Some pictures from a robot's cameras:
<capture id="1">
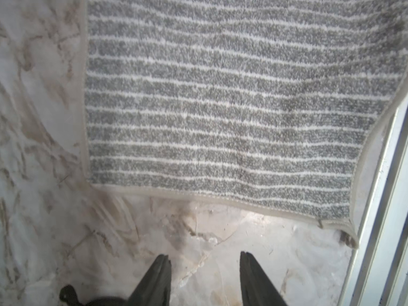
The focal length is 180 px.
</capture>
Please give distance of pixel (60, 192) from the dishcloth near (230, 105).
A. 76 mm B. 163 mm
B
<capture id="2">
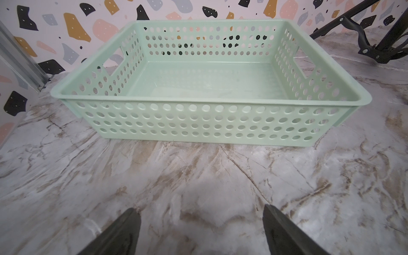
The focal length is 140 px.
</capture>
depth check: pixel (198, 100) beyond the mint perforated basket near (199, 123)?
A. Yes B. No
B
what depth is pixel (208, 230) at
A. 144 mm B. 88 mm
A
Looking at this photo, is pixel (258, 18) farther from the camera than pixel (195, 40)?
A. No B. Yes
B
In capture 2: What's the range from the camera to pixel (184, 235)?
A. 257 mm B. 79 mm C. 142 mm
C
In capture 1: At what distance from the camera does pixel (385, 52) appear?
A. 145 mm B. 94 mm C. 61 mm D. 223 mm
A
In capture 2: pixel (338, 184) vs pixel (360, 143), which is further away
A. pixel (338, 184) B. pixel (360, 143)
B
